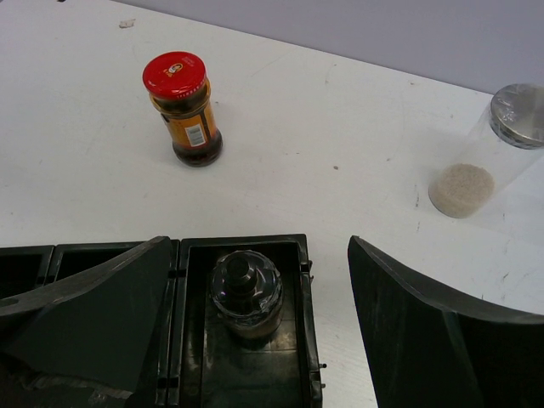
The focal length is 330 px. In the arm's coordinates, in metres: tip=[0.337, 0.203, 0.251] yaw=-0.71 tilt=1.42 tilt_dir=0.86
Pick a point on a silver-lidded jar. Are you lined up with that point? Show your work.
Silver-lidded jar: pixel (493, 153)
Going straight down, the gripper lands at: (268, 314)
Error right in the image ≈ 0.211 m
Error up in the image ≈ 0.140 m
Image right, in the arm's axes = (cos(yaw), sin(yaw)) = (cos(-0.71), sin(-0.71)) = (0.758, -0.652)
Image up, in the arm's axes = (-sin(yaw), cos(yaw)) = (0.652, 0.758)
Move = error right × image right + error up × image up = 0.211 × (0.758, -0.652) + 0.140 × (0.652, 0.758) = (0.251, -0.031) m
Target = tip + move = (0.337, 0.203) + (0.251, -0.031) = (0.588, 0.172) m
Length of the move = √(0.251² + (-0.031)²) = 0.253 m
Lined up (within 0.02 m)? 0.253 ≥ 0.02, so no
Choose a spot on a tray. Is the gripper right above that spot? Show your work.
Tray: pixel (242, 242)
Going straight down, the gripper lands at: (268, 314)
Error right in the image ≈ -0.026 m
Error up in the image ≈ 0.070 m
Image right, in the arm's axes = (cos(yaw), sin(yaw)) = (cos(-0.71), sin(-0.71)) = (0.758, -0.652)
Image up, in the arm's axes = (-sin(yaw), cos(yaw)) = (0.652, 0.758)
Move = error right × image right + error up × image up = -0.026 × (0.758, -0.652) + 0.070 × (0.652, 0.758) = (0.026, 0.070) m
Target = tip + move = (0.337, 0.203) + (0.026, 0.070) = (0.363, 0.273) m
Length of the move = √(0.026² + 0.070²) = 0.075 m
Lined up (within 0.02 m)? 0.075 ≥ 0.02, so no
